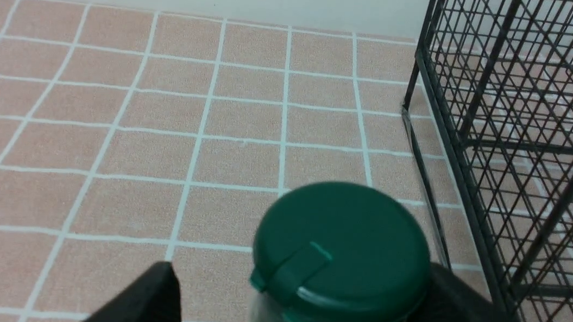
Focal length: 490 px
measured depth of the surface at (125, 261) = 209 mm
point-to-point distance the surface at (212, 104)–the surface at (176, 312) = 204 mm
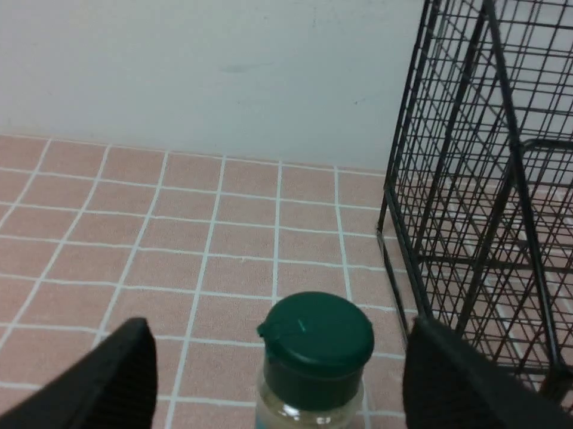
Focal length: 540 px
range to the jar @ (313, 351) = 167 mm
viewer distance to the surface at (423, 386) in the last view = 108 mm
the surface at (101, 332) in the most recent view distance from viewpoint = 293 mm
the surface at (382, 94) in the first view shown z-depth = 337 mm
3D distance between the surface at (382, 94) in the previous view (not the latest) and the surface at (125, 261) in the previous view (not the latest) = 205 mm
